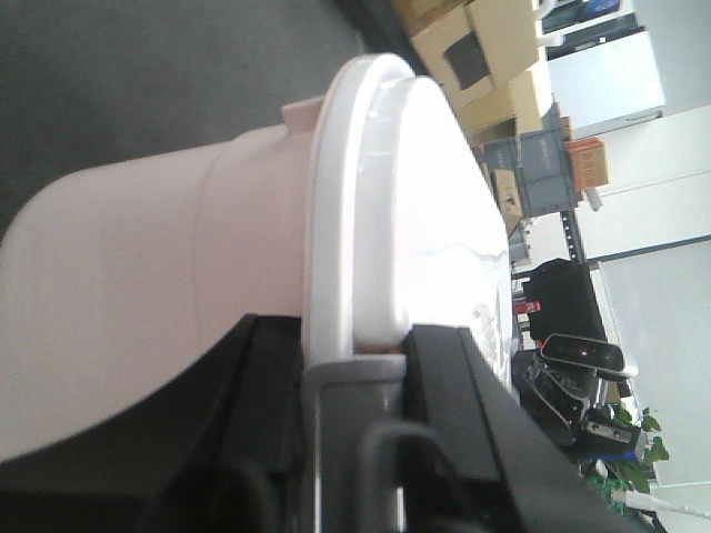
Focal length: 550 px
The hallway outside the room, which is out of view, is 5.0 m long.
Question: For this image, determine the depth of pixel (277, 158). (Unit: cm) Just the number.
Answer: 17.0

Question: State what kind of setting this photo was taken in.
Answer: It was taken indoors, in a cluttered room with white walls and a dark grey floor.

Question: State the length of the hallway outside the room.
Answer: The hallway outside the room is 5.0 m long.

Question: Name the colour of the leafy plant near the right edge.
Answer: Green

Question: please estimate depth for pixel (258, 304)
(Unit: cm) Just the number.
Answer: 16.2

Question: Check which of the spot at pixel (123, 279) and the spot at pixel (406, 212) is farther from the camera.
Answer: spot at pixel (123, 279)

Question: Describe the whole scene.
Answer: A large, smooth white object with a curved edge fills the middle of the view, with dark gripper parts in front of it at the bottom. Behind it, cardboard boxes and grey containers are stacked along the upper right, near white walls. Some black equipment and a leafy plant are visible at the right, and the wide-angle view looks strongly curved and tilted.

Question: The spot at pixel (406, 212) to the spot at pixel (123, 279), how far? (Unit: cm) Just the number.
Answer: 10.4

